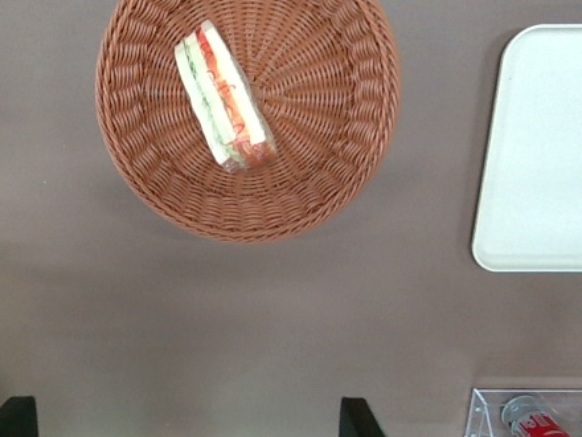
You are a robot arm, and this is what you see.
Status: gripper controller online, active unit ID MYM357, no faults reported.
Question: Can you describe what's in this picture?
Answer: Seen from above, a grey surface holds a round wicker basket with a wrapped sandwich in it, part of a pale tray at the right, and a clear container with a red-labelled item in the lower right corner, with two dark gripper tips at the bottom edge.

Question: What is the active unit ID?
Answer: The active unit ID is MYM357.

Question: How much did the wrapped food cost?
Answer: I can't tell what it cost from the photo.

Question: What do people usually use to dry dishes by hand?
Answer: A tea towel.

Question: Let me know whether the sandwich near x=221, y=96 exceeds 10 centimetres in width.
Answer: No.

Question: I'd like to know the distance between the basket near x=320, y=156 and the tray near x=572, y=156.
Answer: Roughly 27.5 centimetres.

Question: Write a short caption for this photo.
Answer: Lunch waits in a woven basket on a plain grey surface.

